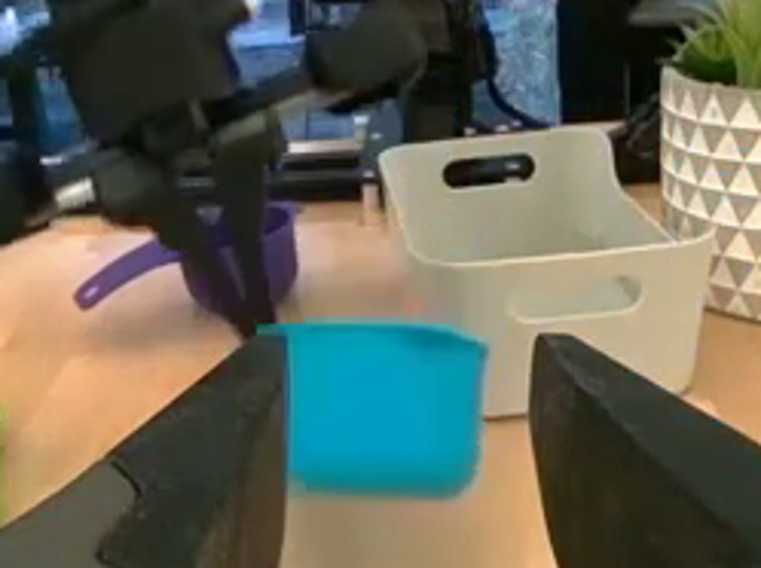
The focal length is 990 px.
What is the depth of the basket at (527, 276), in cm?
42.8
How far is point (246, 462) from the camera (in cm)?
7.5
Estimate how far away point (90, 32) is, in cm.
33.5
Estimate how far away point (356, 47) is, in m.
0.354
